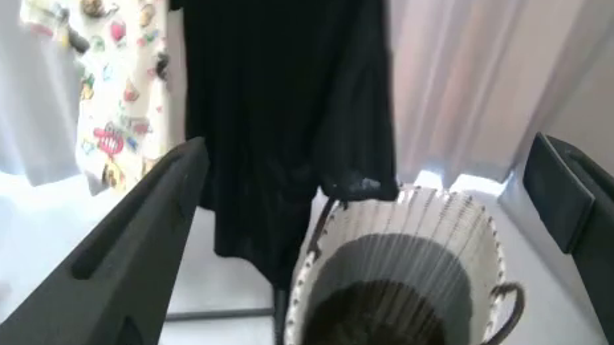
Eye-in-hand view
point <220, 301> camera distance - 1123 mm
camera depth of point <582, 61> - 1300 mm
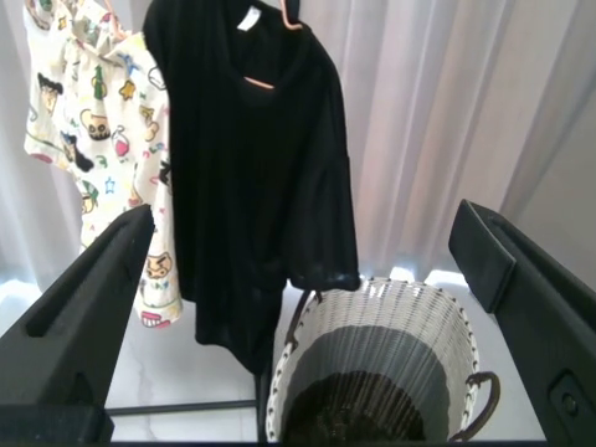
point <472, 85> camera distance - 1269 mm
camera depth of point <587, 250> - 1202 mm
